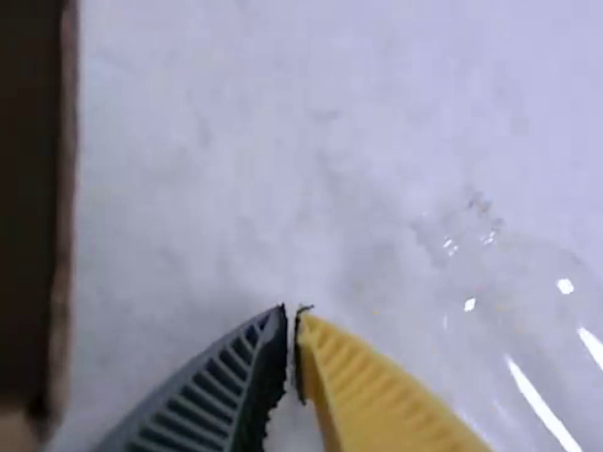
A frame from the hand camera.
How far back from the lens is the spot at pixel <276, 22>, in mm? 163 mm
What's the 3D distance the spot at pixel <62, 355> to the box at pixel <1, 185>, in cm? 4.0 cm
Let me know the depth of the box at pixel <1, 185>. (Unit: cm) 12.7 cm
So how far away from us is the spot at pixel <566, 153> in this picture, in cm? 18.9 cm
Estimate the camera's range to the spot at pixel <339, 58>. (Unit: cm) 16.7 cm
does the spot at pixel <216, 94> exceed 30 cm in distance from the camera No
